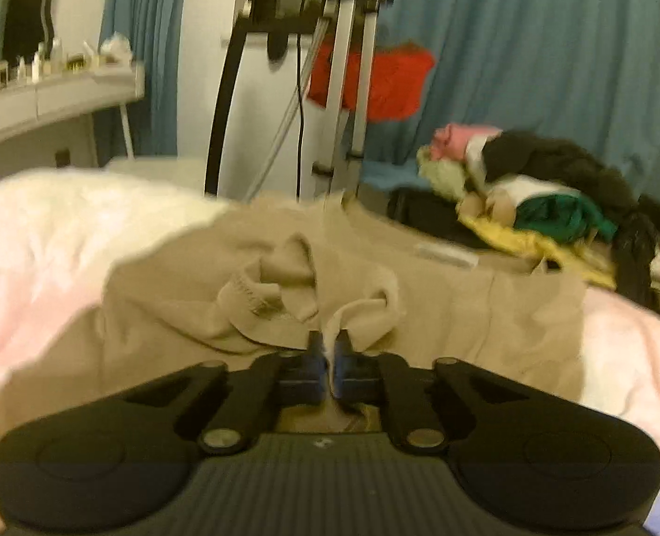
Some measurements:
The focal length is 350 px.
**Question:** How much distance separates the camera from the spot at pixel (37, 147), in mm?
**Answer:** about 995 millimetres

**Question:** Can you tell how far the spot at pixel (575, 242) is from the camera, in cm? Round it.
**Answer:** about 69 centimetres

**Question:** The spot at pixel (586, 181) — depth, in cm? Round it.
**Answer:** about 64 centimetres

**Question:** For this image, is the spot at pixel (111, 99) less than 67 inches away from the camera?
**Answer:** yes

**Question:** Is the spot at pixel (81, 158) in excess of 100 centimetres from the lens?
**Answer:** yes

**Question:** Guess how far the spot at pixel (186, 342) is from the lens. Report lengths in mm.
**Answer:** about 138 millimetres

